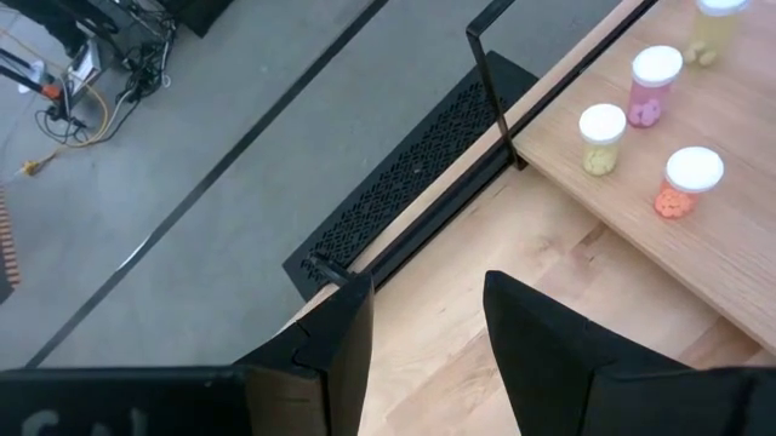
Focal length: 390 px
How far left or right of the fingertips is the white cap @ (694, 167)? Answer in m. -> Right by 0.159 m
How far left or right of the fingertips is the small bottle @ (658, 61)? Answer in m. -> Right by 0.157 m
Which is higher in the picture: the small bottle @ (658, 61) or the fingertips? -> The small bottle @ (658, 61)
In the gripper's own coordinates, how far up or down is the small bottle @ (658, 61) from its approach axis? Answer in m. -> Up by 0.067 m
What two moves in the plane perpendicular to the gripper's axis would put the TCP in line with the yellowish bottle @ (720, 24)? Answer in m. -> Right by 0.209 m, then up by 0.091 m
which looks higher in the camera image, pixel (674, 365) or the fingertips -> The fingertips
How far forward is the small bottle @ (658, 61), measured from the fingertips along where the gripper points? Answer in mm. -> 168 mm
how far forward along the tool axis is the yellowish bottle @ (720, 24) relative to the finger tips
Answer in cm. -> 19.3 cm
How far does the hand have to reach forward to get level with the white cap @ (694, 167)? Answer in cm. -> 12.0 cm
